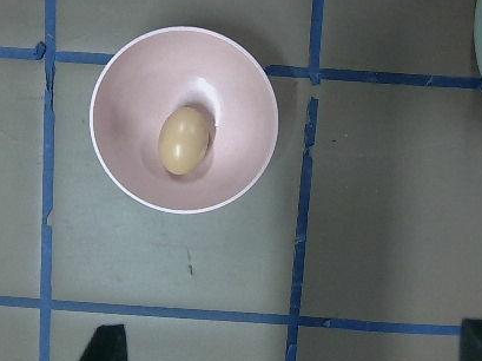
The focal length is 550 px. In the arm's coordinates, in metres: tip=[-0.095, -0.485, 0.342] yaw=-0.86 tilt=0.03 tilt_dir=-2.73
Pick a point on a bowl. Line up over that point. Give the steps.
Bowl: pixel (171, 69)
Spot straight below the gripper: (266, 164)
Gap right in the picture ≈ -0.082 m
Gap up in the picture ≈ 0.076 m
Picture right, in the arm's axes = (cos(yaw), sin(yaw)) = (cos(-0.86), sin(-0.86)) = (0.652, -0.758)
Picture up, in the arm's axes = (-sin(yaw), cos(yaw)) = (0.758, 0.652)
Move = gap right × picture right + gap up × picture up = -0.082 × (0.652, -0.758) + 0.076 × (0.758, 0.652) = (0.004, 0.112) m
New position = tip + move = (-0.095, -0.485) + (0.004, 0.112) = (-0.091, -0.373) m
Length of the move = √(0.004² + 0.112²) = 0.112 m
Already lined up (within 0.02 m)? 0.112 ≥ 0.02, so no
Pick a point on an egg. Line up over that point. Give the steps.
Egg: pixel (185, 133)
Spot straight below the gripper: (266, 164)
Gap right in the picture ≈ -0.068 m
Gap up in the picture ≈ 0.021 m
Picture right, in the arm's axes = (cos(yaw), sin(yaw)) = (cos(-0.86), sin(-0.86)) = (0.652, -0.758)
Picture up, in the arm's axes = (-sin(yaw), cos(yaw)) = (0.758, 0.652)
Move = gap right × picture right + gap up × picture up = -0.068 × (0.652, -0.758) + 0.021 × (0.758, 0.652) = (-0.028, 0.065) m
New position = tip + move = (-0.095, -0.485) + (-0.028, 0.065) = (-0.123, -0.420) m
Length of the move = √((-0.028)² + 0.065²) = 0.071 m
Already lined up (within 0.02 m)? 0.071 ≥ 0.02, so no
